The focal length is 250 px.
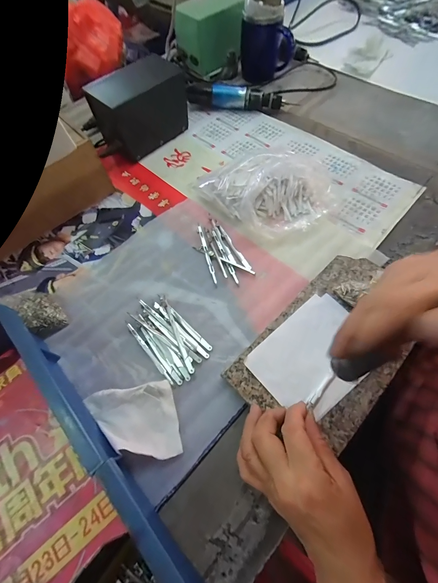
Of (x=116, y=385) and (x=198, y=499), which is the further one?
(x=116, y=385)

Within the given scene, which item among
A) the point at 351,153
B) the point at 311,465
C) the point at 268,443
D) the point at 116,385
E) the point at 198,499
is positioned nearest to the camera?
the point at 311,465

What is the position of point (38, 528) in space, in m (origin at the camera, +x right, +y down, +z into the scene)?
(-0.178, 0.234, 0.251)

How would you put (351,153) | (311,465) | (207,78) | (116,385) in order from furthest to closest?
(207,78)
(351,153)
(116,385)
(311,465)

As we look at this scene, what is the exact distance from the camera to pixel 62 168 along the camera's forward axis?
0.376 metres

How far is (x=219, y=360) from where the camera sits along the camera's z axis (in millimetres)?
321

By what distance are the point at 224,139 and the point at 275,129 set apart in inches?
4.27

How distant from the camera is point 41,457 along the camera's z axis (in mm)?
278

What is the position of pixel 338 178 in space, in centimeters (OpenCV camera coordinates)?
(21.4, -20.3, 45.6)

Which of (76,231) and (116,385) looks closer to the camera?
(116,385)

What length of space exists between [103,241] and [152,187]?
0.139 metres

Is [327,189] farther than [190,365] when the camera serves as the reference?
Yes

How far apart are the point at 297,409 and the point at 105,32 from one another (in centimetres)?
85.0

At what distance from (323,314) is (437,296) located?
0.556ft

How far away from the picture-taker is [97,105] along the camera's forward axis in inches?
17.48

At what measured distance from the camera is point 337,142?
1.621 feet

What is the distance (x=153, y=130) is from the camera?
0.496m

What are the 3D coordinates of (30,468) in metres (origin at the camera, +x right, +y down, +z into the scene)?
(-0.204, 0.191, 0.275)

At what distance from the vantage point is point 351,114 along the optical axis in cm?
54.2

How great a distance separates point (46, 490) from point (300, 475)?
26.0 centimetres

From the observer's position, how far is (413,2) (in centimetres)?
71.7

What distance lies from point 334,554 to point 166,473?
159 millimetres

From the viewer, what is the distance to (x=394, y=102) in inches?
21.61
